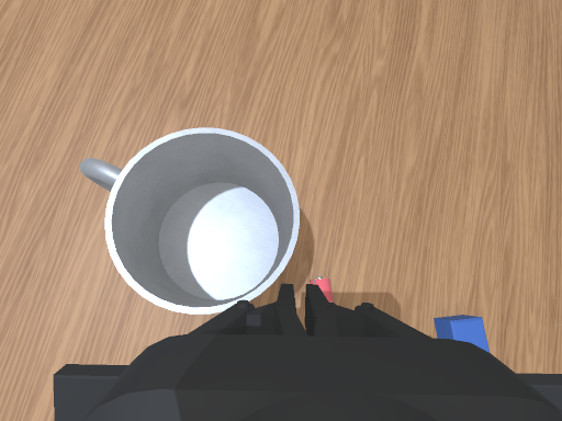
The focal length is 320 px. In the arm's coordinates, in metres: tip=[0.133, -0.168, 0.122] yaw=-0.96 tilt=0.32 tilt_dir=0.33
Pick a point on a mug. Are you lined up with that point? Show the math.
Mug: pixel (199, 219)
Going straight down, the gripper lands at: (282, 298)
Offset right in the picture ≈ -0.062 m
Offset up in the picture ≈ 0.054 m
Picture right, in the arm's axes = (cos(yaw), sin(yaw)) = (cos(-0.96), sin(-0.96)) = (0.574, -0.819)
Picture up, in the arm's axes = (-sin(yaw), cos(yaw)) = (0.819, 0.574)
Move = offset right × picture right + offset up × picture up = -0.062 × (0.574, -0.819) + 0.054 × (0.819, 0.574) = (0.009, 0.082) m
Goal = tip + move = (0.133, -0.168) + (0.009, 0.082) = (0.142, -0.086) m
Distance to move = √(0.009² + 0.082²) = 0.082 m
Lined up (within 0.02 m)? 0.082 ≥ 0.02, so no
